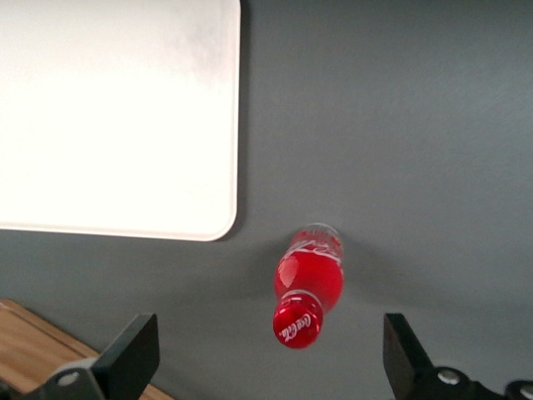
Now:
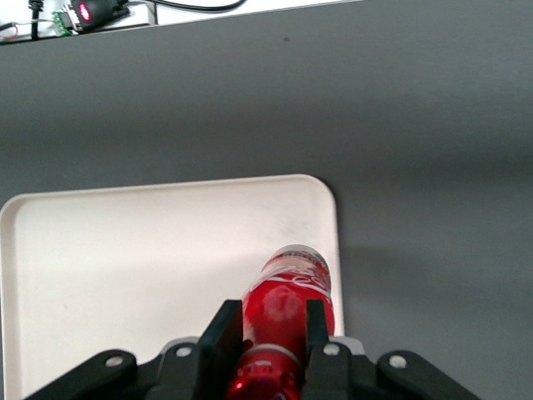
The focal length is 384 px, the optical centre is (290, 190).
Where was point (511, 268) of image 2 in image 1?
[415, 89]
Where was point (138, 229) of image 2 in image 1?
[44, 27]
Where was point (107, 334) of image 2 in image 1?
[11, 134]
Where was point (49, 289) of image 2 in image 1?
out of view
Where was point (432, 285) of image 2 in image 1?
[333, 101]
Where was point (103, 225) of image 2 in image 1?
[9, 21]
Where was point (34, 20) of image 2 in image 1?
out of view
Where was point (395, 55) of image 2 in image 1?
out of view
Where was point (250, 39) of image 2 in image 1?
out of view
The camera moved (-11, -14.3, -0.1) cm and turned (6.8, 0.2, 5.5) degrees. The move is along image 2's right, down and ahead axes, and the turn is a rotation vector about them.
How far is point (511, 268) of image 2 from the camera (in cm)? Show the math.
In image 1: (415, 89)
Lens distortion: small
Corrected for the turn = (415, 89) rotated by (-6.8, -0.2, -5.5) degrees = (403, 125)
Disparity in y = 125 − 268 = -143 px
Pixels from centre = 125 − 190 = -65 px
Depth = (focal length × move down − pixels from centre × move ahead) ÷ disparity = (384 × (-14.3) − (-65) × (-0.1)) ÷ (-143) = (-5491.2 − 6.5) ÷ (-143) = -5497.7 ÷ (-143) = 38.4 cm
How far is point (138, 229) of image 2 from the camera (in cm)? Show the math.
In image 1: (44, 27)
Lens distortion: small
Corrected for the turn = (44, 27) rotated by (-6.8, -0.2, -5.5) degrees = (40, 101)
Disparity in y = 101 − 229 = -128 px
Pixels from centre = 101 − 190 = -89 px
Depth = (focal length × move down − pixels from centre × move ahead) ÷ disparity = (384 × (-14.3) − (-89) × (-0.1)) ÷ (-128) = (-5491.2 − 8.9) ÷ (-128) = -5500.1 ÷ (-128) = 43.0 cm
